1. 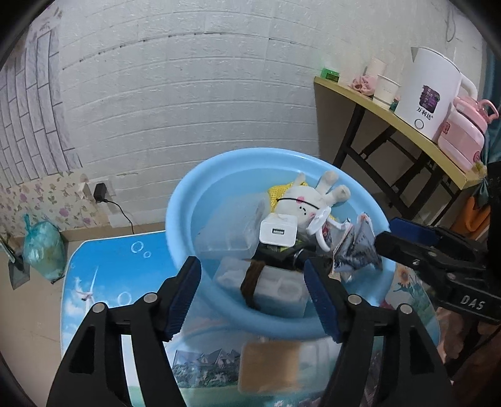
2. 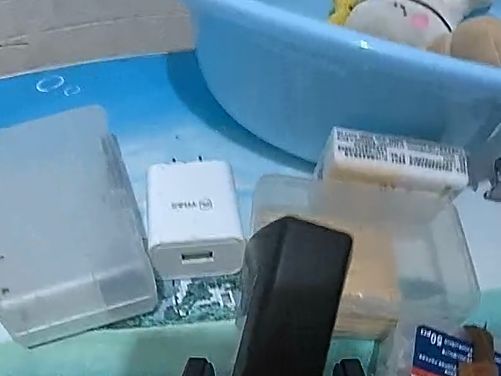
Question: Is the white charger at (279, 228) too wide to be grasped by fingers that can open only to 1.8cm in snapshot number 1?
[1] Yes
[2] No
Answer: [1] Yes

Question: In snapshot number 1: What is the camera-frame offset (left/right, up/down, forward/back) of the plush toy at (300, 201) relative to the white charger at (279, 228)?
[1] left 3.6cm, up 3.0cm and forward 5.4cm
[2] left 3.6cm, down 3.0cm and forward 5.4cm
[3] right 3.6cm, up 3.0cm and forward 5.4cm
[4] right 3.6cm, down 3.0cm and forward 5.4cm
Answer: [3] right 3.6cm, up 3.0cm and forward 5.4cm

